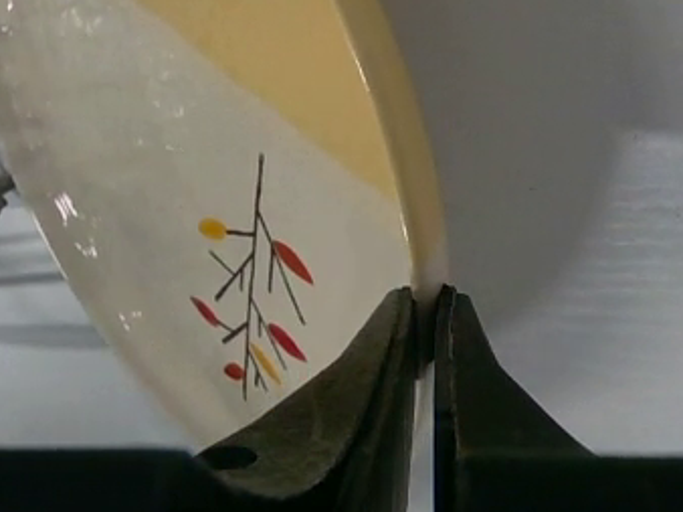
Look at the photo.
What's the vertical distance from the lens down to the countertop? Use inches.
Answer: Approximately 6.2 inches.
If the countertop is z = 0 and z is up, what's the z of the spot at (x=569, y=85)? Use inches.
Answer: Approximately 0.0 inches.
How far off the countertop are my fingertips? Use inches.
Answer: Approximately 2.2 inches.
